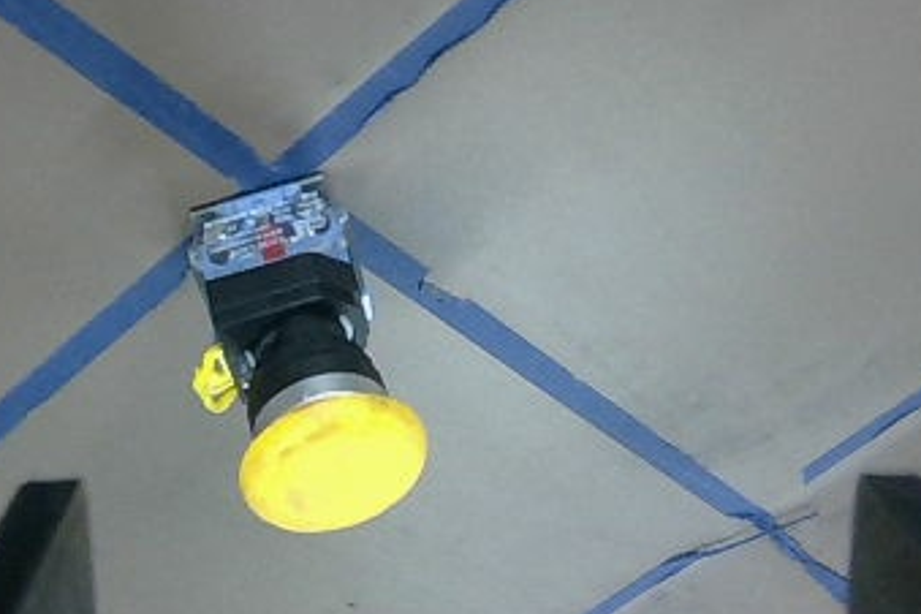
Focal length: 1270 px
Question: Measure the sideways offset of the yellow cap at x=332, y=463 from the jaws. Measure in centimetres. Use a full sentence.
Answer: The horizontal offset in the image from the tool tip to the yellow cap at x=332, y=463 is 2.1 centimeters left.

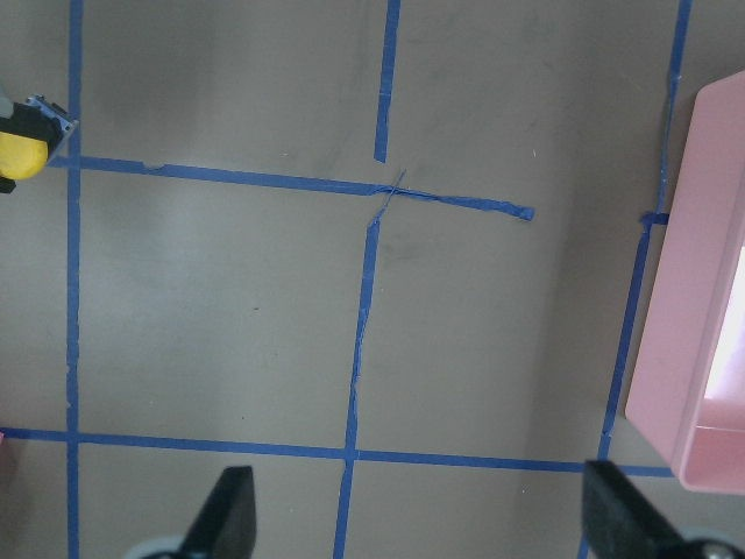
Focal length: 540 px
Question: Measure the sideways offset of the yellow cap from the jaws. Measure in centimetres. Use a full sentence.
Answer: The horizontal offset in the image from the tool tip to the yellow cap is 21.4 centimeters left.

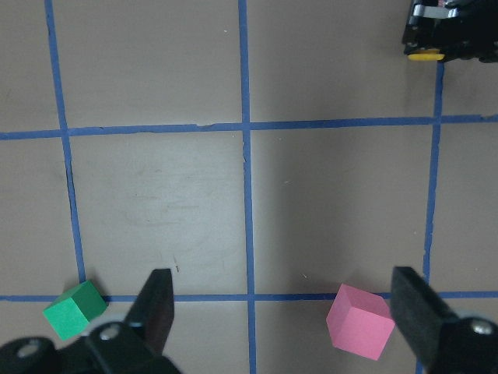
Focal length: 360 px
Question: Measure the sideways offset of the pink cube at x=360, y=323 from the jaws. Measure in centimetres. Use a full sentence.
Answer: The horizontal offset in the image from the tool tip to the pink cube at x=360, y=323 is 11.2 centimeters right.

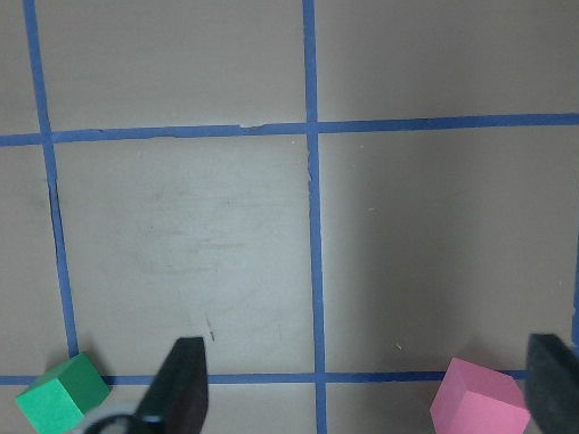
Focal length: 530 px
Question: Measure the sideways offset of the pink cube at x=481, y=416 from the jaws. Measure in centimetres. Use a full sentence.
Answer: The horizontal offset in the image from the tool tip to the pink cube at x=481, y=416 is 11.2 centimeters right.

